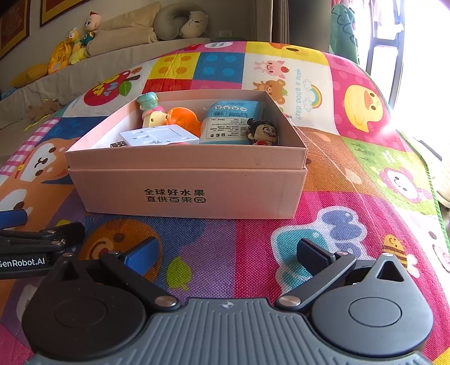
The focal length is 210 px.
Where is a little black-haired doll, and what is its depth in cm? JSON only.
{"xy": [263, 133], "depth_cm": 21.1}
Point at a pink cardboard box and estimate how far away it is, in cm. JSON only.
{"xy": [191, 194], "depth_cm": 15.9}
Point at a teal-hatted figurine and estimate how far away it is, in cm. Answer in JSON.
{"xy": [148, 108], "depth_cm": 26.6}
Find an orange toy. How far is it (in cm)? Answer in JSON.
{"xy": [182, 118], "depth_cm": 24.8}
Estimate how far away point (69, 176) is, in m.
0.23
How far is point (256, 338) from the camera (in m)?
0.04
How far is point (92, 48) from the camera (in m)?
0.85
